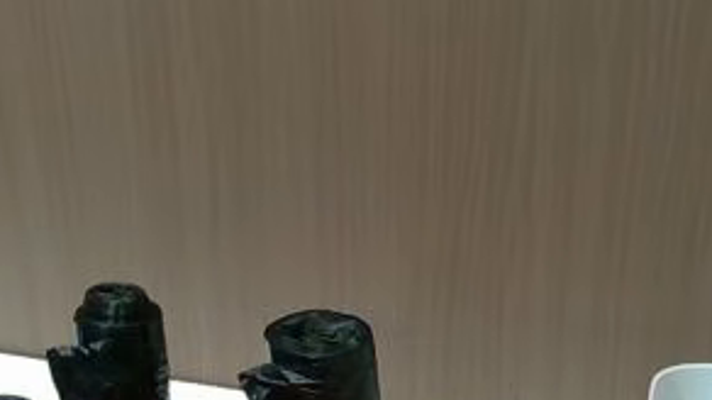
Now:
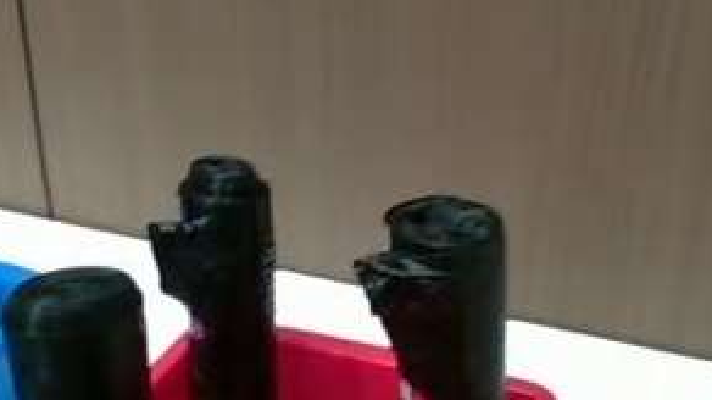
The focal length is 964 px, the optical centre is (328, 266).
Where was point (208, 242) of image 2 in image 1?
[105, 364]
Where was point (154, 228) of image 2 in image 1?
[54, 352]
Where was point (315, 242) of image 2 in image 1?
[212, 353]
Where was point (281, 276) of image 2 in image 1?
[176, 388]
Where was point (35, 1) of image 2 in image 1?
out of view
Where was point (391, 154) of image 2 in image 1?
[278, 267]
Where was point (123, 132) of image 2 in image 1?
[21, 257]
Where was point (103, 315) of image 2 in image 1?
out of view
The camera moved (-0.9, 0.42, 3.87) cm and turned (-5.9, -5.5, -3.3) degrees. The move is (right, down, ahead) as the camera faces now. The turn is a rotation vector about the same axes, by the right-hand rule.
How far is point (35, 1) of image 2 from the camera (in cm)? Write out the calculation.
Same point in image 1: out of view, so can't triangulate
Estimated depth ≈ 67.2 cm
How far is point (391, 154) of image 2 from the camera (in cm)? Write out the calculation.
Same point in image 1: (278, 267)
Lens distortion: small
With the camera's turn undone = (278, 267) rotated by (5.9, 5.5, 3.3) degrees = (374, 167)
Parallax in x = 374 - 391 = -17 px
Pixels from centre = 374 - 328 = 46 px
Depth = (focal length · move right - pixels from centre · move ahead) / parallax = (964 · (-0.9) - 46 · 3.87) / (-17) = (-867.6 - 178.02) / (-17) = -1045.62 / (-17) = 61.5 cm
